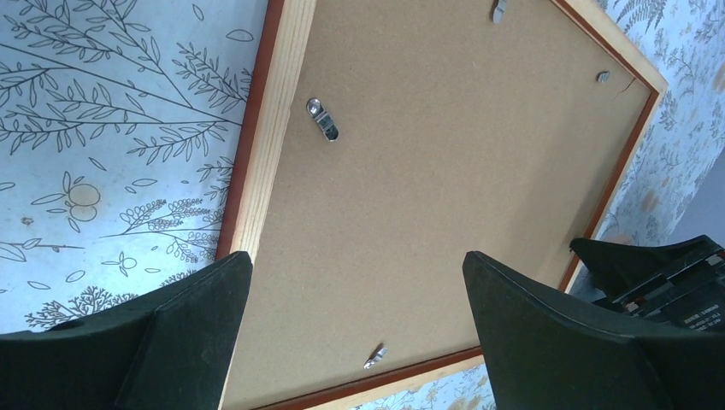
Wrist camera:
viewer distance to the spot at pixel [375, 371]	30.3 cm
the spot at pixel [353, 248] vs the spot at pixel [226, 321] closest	the spot at pixel [226, 321]
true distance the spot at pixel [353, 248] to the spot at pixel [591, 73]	26.2 cm
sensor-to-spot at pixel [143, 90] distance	14.6 cm
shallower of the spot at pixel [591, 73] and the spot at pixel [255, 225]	the spot at pixel [255, 225]
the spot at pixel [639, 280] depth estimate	35.9 cm
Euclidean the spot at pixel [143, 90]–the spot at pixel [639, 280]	43.6 cm
